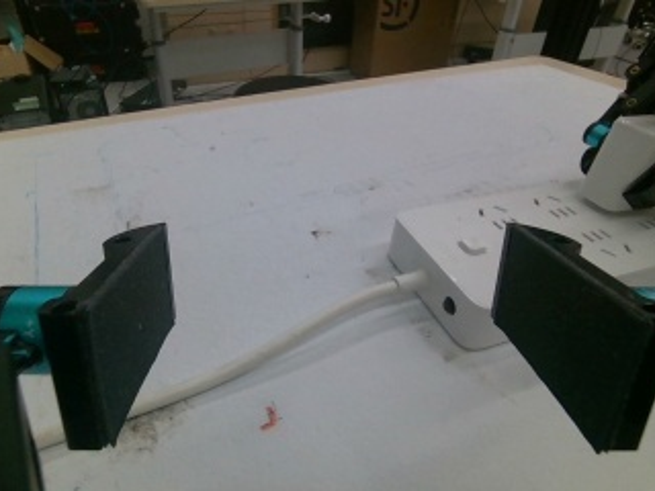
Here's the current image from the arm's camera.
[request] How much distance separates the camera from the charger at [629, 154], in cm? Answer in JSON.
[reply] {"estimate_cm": 26.1}
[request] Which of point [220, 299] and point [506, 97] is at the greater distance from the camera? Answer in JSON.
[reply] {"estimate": "point [506, 97]"}
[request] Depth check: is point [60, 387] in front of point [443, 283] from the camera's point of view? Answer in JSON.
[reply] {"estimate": true}
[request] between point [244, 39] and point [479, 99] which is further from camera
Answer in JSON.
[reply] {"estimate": "point [244, 39]"}
